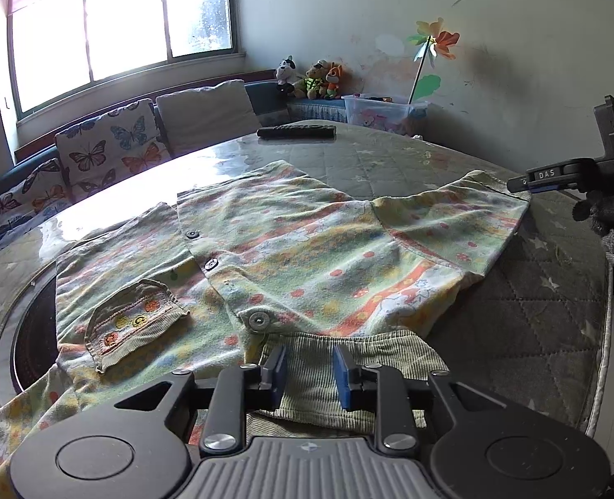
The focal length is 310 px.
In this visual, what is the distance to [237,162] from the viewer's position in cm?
49.6

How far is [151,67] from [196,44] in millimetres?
484

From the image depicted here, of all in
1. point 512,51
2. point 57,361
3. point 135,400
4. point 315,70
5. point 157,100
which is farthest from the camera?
point 315,70

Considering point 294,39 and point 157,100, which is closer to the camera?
point 157,100

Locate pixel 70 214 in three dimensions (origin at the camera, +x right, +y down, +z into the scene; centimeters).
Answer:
(-40.7, -7.2, 41.3)

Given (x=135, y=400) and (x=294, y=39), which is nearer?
(x=135, y=400)

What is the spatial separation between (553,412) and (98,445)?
0.720 feet

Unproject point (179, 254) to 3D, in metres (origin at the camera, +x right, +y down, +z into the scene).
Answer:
(-0.123, 0.003, 0.280)

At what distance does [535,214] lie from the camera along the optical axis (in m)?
0.32

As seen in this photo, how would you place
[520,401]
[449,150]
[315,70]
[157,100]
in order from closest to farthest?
[520,401] < [449,150] < [157,100] < [315,70]

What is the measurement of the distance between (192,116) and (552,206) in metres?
1.81

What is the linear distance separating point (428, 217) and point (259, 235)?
0.17 m

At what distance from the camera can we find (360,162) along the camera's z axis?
0.46 m

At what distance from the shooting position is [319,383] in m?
0.15

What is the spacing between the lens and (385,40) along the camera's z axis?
150.3cm

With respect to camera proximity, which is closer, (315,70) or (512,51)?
(512,51)

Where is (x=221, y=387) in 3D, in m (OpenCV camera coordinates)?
(-0.026, 0.042, 0.085)

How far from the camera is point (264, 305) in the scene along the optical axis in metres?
0.19

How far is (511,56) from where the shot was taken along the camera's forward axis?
1.03 m

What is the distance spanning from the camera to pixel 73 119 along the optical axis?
167.1cm

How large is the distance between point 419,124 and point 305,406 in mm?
1659

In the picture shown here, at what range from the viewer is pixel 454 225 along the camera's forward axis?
28.6 cm

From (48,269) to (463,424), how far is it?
0.42 meters
